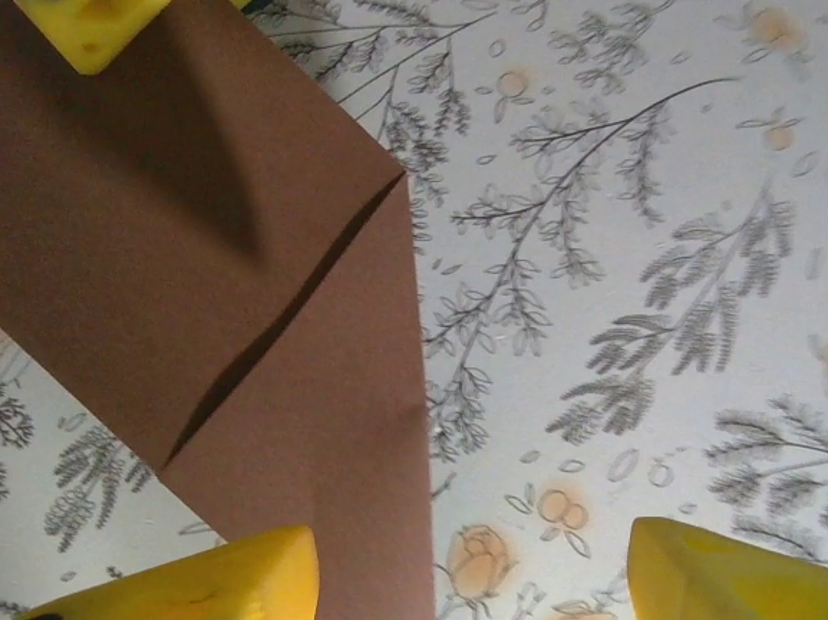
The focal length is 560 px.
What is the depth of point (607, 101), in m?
0.18
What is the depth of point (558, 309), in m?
0.17
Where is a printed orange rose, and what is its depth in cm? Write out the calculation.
Pixel: (478, 566)
Edge pixels: (468, 527), (487, 596)
Apparent size = √((487 − 468)² + (596 − 527)²) = 72 px
Real size ≈ 1.9 cm
Depth = focal length × real size / apparent size = 560 × 1.9 / 72 = 14.8 cm
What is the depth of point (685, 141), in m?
0.18
